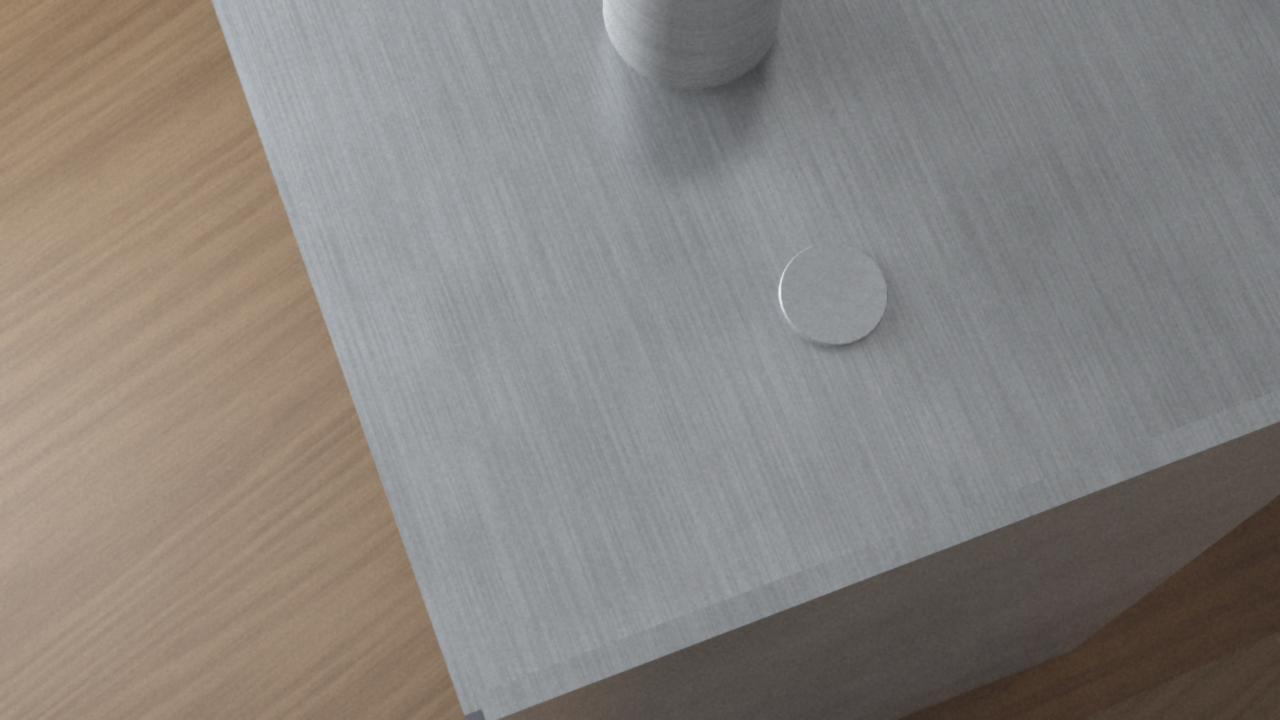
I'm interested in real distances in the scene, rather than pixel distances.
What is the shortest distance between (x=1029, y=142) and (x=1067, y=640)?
32.3 cm

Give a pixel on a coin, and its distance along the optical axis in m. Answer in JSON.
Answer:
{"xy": [833, 294], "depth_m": 0.393}

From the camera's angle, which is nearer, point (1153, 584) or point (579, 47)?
point (579, 47)

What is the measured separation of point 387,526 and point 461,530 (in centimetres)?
37.8

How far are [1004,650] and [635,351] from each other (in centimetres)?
28.5

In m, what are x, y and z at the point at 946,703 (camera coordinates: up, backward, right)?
(-0.130, -0.731, 0.116)

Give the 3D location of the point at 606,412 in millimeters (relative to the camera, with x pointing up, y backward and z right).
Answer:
(-10, -387, -7)

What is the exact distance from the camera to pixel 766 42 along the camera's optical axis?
406 millimetres

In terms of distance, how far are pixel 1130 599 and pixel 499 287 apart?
12.42 inches

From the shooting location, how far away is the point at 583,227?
0.399m

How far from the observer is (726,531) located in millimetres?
379

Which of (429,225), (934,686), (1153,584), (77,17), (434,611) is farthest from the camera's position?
(77,17)

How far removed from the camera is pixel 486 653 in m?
0.371

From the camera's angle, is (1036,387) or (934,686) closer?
(1036,387)

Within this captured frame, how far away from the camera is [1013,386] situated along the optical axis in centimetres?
39.0

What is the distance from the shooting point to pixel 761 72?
0.411 metres

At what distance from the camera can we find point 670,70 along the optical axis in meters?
0.403

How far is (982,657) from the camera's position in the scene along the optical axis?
62.4cm
